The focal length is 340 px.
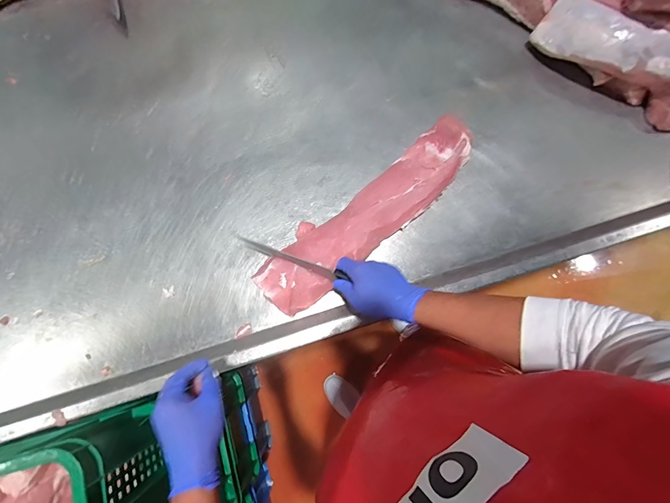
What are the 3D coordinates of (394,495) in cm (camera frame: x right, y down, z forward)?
(4.1, 16.8, 23.2)

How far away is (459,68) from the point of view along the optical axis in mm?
768

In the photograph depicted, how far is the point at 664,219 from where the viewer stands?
2.201ft

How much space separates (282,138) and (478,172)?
42.3cm

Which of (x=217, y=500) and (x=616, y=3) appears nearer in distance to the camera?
(x=217, y=500)

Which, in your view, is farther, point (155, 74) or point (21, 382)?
point (155, 74)

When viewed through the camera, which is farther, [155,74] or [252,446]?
[252,446]

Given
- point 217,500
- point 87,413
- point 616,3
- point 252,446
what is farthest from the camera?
point 252,446

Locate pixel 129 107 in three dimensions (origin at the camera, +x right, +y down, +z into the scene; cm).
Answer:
(-44.0, -30.9, 72.0)

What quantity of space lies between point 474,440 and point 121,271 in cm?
67.4

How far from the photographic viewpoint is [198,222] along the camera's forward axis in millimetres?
678

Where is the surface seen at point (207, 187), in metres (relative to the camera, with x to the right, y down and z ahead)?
(-0.265, -0.133, 0.697)

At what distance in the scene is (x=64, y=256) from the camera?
0.655m

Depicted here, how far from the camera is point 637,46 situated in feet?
2.210

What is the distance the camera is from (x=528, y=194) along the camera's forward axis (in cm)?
69.1

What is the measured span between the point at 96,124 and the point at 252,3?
447mm

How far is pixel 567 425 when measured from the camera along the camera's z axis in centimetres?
20.2

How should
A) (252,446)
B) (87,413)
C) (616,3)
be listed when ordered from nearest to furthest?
(87,413) → (616,3) → (252,446)

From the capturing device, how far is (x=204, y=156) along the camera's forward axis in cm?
71.2

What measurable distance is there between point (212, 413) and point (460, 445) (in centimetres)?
30.8

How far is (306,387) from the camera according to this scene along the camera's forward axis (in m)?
1.377

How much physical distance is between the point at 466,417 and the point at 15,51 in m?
1.101

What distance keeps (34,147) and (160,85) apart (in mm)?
287
